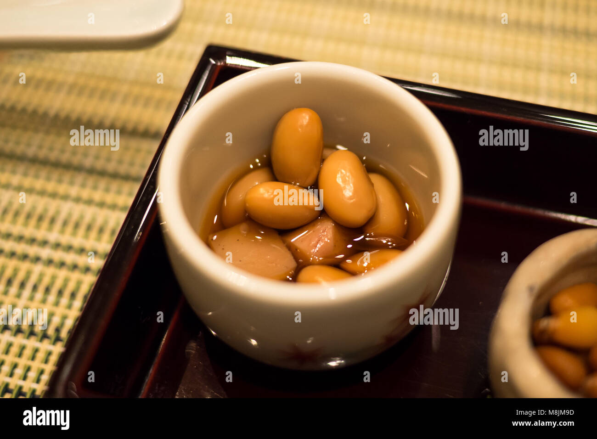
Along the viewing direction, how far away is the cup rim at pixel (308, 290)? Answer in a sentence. Relative to the camera, the cup rim at pixel (308, 290) sits at a depth of 13 centimeters.
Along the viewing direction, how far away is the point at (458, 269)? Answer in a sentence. Relative to the camera, the point at (458, 269) sits at a depth of 17 centimeters.
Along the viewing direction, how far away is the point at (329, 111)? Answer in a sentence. Relative to the camera, the point at (329, 111) sits at a depth of 16 centimeters.
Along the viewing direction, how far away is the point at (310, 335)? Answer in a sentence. Relative to the camera, the point at (310, 335) sits at a depth of 13 centimeters.
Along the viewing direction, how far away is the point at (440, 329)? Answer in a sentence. Relative to the camera, the point at (440, 329) sits at a depth of 16 centimeters.
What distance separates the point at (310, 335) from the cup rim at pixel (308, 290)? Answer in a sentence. The actual distance between the point at (310, 335) and the cup rim at pixel (308, 290) is close to 1 centimeter.
